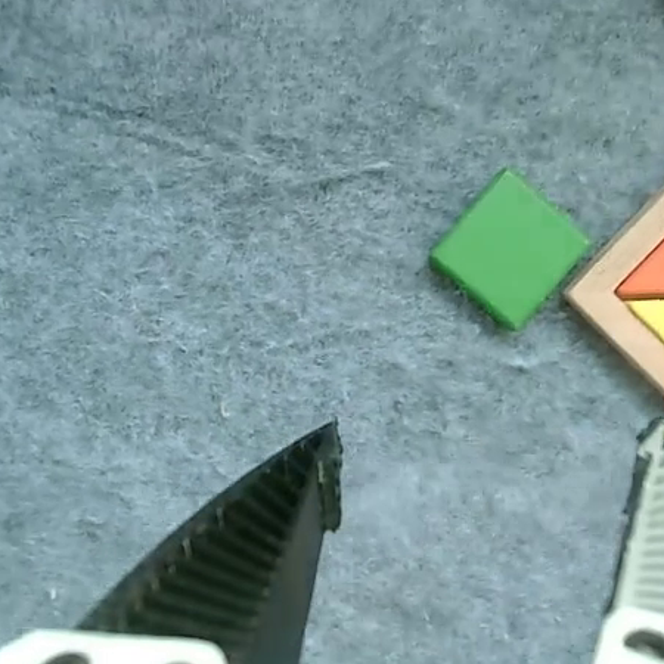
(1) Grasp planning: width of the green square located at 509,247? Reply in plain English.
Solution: The breadth of the green square located at 509,247 is about 3.6 cm.
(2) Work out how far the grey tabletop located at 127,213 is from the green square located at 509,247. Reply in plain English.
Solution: The actual distance between the grey tabletop located at 127,213 and the green square located at 509,247 is close to 11.8 cm.
